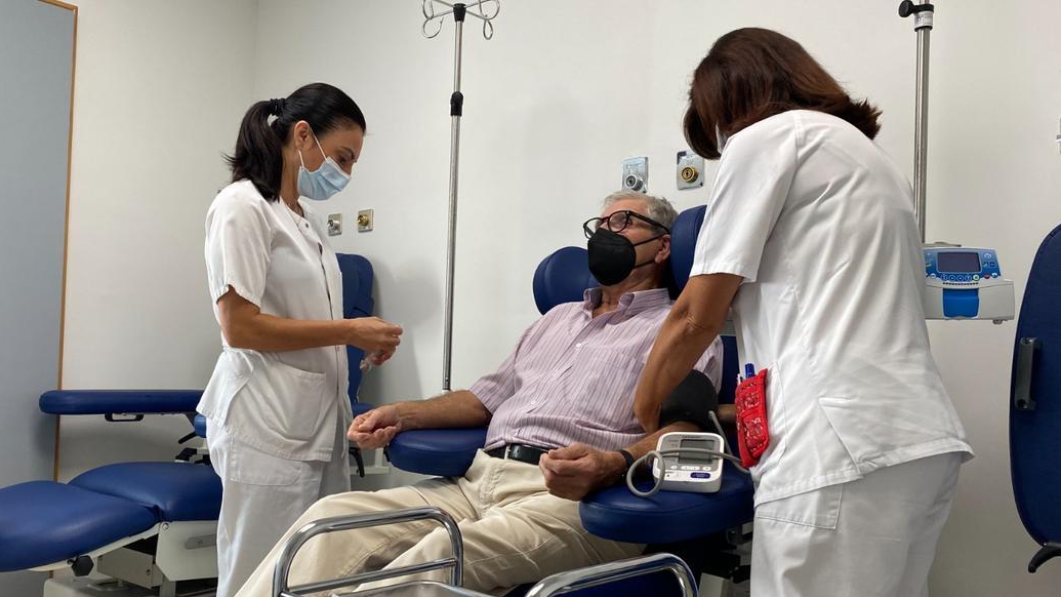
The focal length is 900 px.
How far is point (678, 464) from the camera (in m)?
1.398
